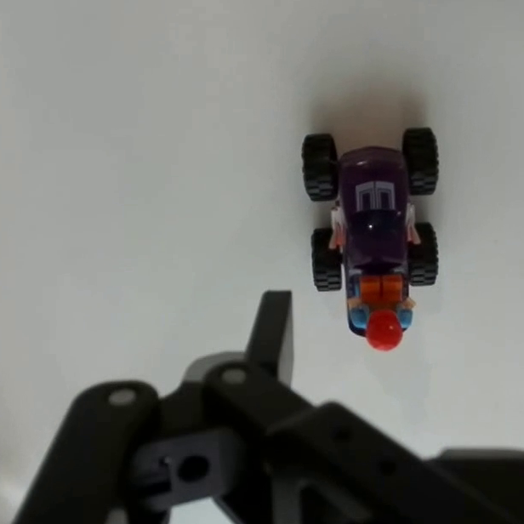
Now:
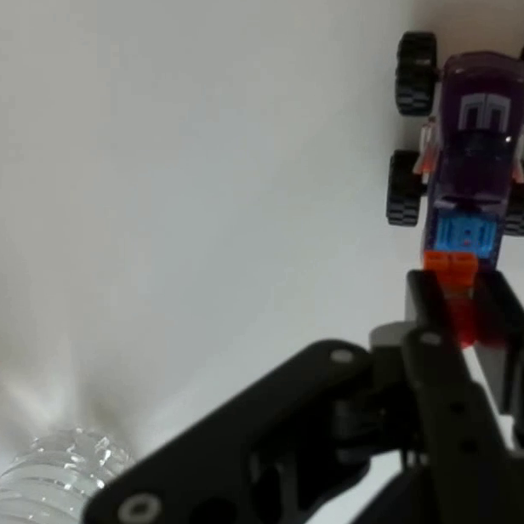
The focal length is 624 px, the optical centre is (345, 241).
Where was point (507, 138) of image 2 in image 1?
[398, 212]
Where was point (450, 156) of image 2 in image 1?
[353, 234]
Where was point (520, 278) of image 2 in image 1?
[436, 318]
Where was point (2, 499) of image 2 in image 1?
out of view
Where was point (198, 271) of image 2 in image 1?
[160, 353]
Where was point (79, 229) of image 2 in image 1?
[49, 332]
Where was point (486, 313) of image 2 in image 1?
on the gripper
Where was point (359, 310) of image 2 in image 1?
[306, 366]
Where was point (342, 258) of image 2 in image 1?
hidden
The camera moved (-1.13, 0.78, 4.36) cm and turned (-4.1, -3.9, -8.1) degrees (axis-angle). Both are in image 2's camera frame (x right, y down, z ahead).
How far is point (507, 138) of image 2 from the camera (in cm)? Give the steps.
In image 1: (398, 212)
Lens distortion: small
Without the rotation = (398, 212) rotated by (4.1, 3.9, 8.1) degrees = (448, 178)
Disparity in x = 448 - 507 = -59 px
Pixels from centre = 448 - 345 = 103 px
Depth = (focal length * move right - pixels from centre * move ahead) / disparity = (624 * (-1.13) - 103 * 4.36) / (-59) = (-705.12 - 449.08) / (-59) = -1154.2 / (-59) = 19.6 cm
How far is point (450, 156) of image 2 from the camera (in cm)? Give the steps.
In image 1: (353, 234)
Lens distortion: small
Without the rotation = (353, 234) rotated by (4.1, 3.9, 8.1) degrees = (400, 193)
Disparity in x = 400 - 450 = -50 px
Pixels from centre = 400 - 345 = 55 px
Depth = (focal length * move right - pixels from centre * move ahead) / disparity = (624 * (-1.13) - 55 * 4.36) / (-50) = (-705.12 - 239.8) / (-50) = -944.92 / (-50) = 18.9 cm
